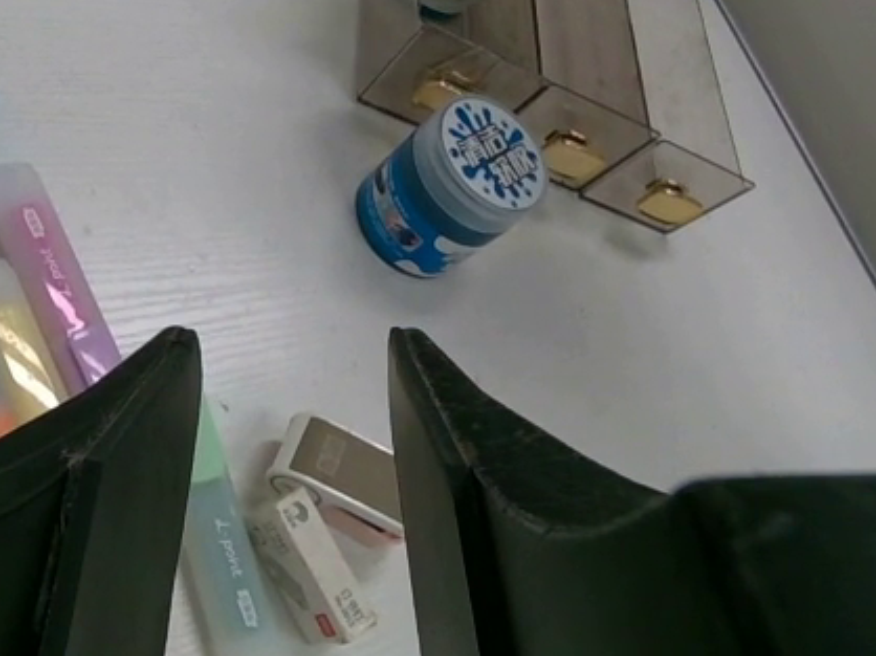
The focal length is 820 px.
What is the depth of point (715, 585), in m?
0.035
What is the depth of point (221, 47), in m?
0.412
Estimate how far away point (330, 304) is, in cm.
37.6
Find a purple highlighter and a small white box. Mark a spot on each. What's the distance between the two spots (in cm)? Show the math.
Purple highlighter: pixel (22, 219), depth ~ 30.7 cm
Small white box: pixel (292, 539), depth ~ 28.8 cm
Difference in the image plane ~ 15.3 cm
Depth difference = 30.7 - 28.8 = 1.9 cm
Straight-line distance = sqrt(difference in the image plane**2 + depth difference**2) = sqrt(15.3**2 + 1.9**2) = 15.4 cm
